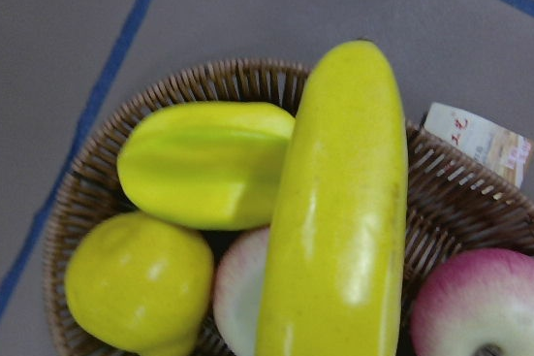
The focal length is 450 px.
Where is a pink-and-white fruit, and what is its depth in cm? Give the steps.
Position in the image: (240, 270)
Endpoints: (230, 349), (245, 232)
Apparent size = √((245 - 230)² + (349 - 232)²) = 118 px
Actual size ≈ 5.7 cm
Depth = focal length · actual size / apparent size = 450 · 5.7 / 118 = 21.7 cm
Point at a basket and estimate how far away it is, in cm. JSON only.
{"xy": [462, 207], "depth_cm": 25.7}
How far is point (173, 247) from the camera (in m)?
0.222
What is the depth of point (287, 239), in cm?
12.8
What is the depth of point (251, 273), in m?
0.217
